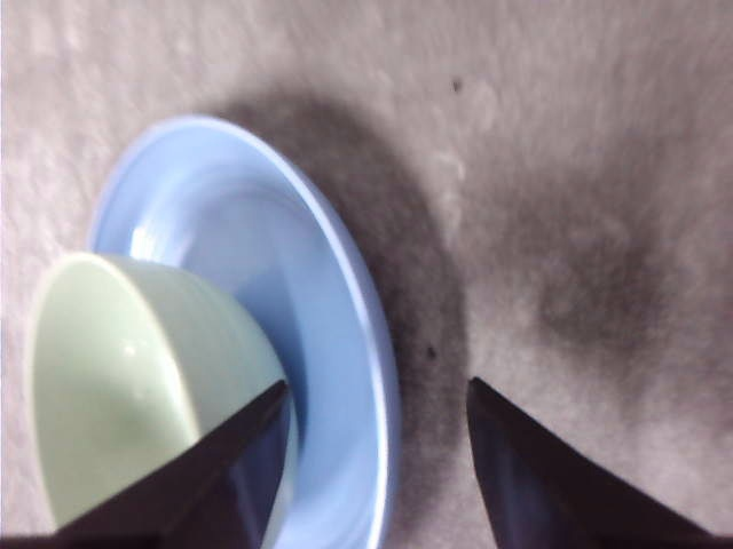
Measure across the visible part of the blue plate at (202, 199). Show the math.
Physical size: about 16.3 cm
Opposite edges: (152, 130), (389, 514)
Size in the image = sqrt((389 - 152)^2 + (514 - 130)^2) = 451 px
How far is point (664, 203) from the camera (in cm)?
11.7
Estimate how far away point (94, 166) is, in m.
0.303
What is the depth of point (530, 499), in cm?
8.3
